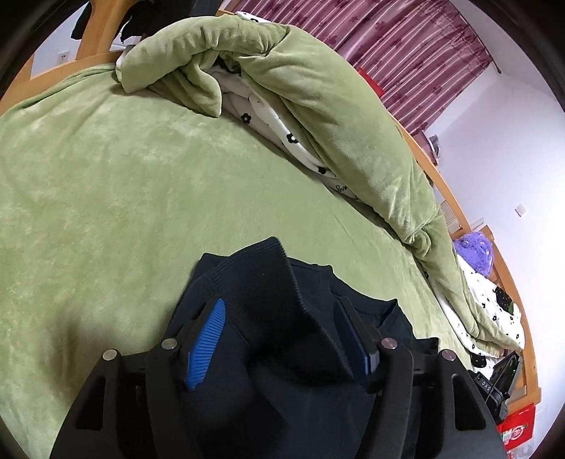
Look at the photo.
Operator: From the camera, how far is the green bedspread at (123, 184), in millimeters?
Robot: approx. 198 millimetres
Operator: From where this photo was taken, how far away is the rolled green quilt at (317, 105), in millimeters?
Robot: approx. 339 millimetres
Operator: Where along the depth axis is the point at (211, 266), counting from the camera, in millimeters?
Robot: approx. 198 millimetres
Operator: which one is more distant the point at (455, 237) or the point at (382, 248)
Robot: the point at (455, 237)
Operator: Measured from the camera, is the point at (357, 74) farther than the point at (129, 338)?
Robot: yep
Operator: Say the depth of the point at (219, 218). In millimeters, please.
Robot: approx. 255 millimetres
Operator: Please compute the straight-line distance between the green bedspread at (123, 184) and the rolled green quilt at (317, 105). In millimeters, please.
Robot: approx. 345 millimetres
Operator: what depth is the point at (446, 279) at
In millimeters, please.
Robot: approx. 551 millimetres
